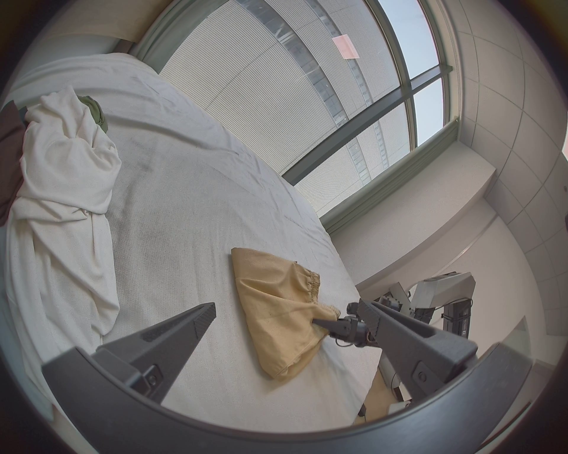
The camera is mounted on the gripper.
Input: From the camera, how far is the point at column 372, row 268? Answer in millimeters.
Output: 1730 mm from the camera.
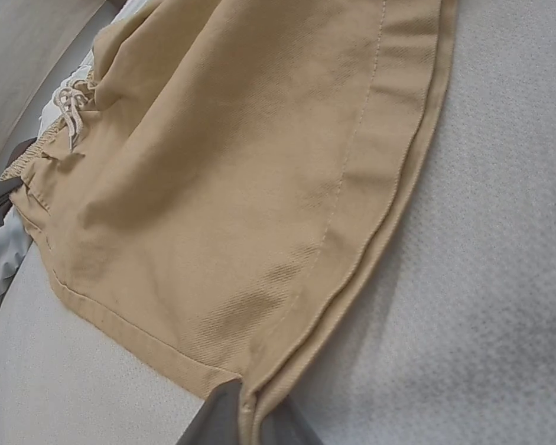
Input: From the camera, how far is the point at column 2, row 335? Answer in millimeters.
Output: 271 mm from the camera.
